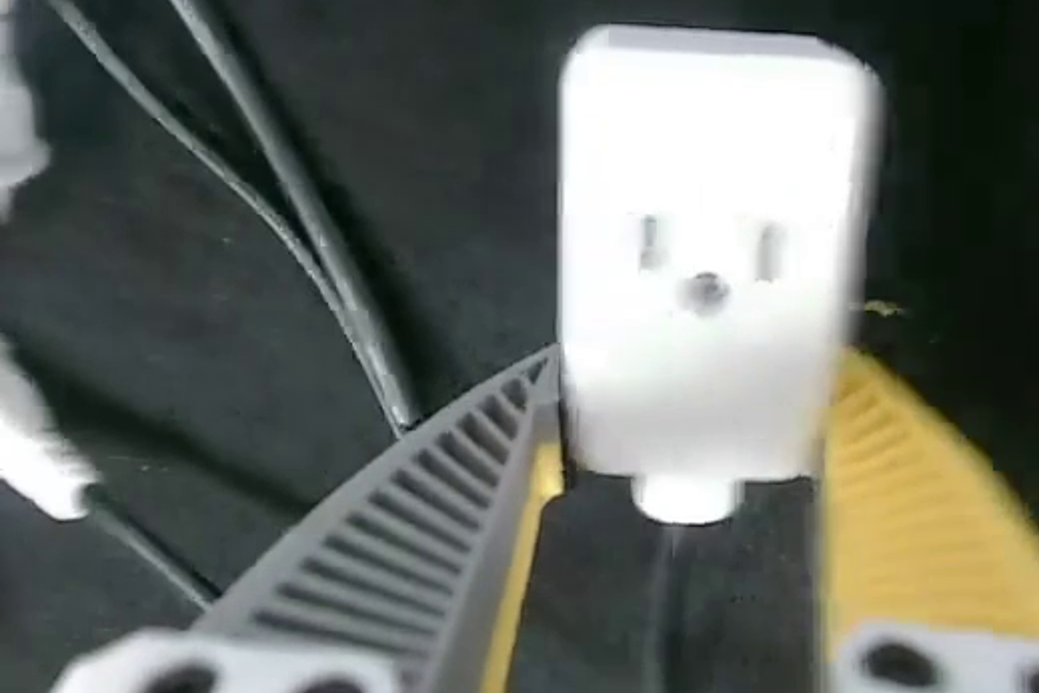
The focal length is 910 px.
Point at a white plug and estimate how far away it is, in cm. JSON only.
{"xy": [717, 151], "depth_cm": 10.1}
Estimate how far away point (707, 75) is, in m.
0.099
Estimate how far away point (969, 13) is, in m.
0.121
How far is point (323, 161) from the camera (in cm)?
15.2
